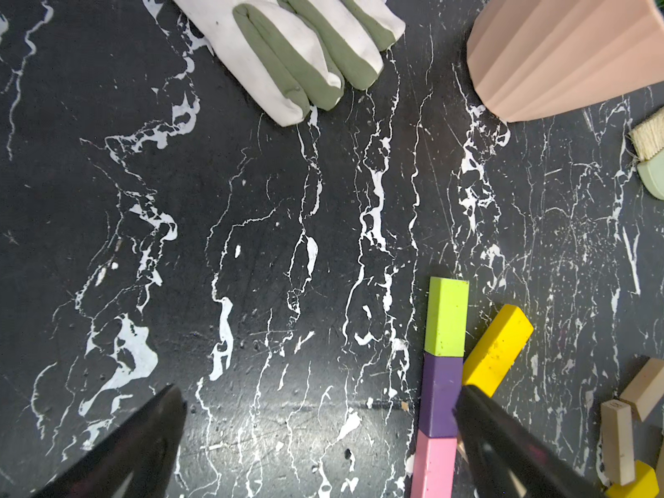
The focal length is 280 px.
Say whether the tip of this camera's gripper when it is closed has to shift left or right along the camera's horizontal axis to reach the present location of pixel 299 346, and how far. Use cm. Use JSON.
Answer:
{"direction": "left", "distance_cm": 2.2}

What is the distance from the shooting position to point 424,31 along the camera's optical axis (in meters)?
0.252

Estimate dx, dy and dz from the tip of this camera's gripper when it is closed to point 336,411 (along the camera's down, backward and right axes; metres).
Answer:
(0.069, -0.123, 0.005)

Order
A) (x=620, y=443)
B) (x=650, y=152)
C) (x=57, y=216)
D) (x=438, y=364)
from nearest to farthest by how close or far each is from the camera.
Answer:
(x=57, y=216), (x=438, y=364), (x=620, y=443), (x=650, y=152)

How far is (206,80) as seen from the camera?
0.625ft

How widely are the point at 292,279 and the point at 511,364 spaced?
0.234 meters

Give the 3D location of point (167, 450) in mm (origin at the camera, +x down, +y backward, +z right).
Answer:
(54, -79, -47)

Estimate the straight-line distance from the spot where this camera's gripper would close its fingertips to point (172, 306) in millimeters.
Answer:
135

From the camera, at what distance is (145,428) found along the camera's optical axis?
7.2cm

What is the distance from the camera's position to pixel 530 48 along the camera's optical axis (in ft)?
0.671

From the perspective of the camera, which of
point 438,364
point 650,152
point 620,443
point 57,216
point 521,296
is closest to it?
point 57,216

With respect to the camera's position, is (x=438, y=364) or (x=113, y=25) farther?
(x=438, y=364)

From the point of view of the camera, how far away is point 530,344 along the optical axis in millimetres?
288

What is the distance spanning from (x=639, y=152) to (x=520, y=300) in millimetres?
249

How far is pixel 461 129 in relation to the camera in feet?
0.866

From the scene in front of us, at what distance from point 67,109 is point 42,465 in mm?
197

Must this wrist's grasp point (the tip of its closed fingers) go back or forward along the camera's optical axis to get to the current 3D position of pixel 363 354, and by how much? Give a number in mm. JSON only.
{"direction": "forward", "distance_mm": 131}

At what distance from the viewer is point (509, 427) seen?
0.077m

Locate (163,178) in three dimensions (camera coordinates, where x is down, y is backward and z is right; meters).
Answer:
(-0.044, -0.181, -0.112)

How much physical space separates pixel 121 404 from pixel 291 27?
264 mm

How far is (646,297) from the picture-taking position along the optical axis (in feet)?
1.160

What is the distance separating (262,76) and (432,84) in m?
0.155

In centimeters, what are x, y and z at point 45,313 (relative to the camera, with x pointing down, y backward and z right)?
(3.5, -16.0, -16.8)

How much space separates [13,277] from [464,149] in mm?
342

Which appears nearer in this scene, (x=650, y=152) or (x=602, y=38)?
(x=602, y=38)

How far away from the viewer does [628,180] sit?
34.7cm

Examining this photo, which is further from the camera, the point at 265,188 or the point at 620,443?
the point at 620,443
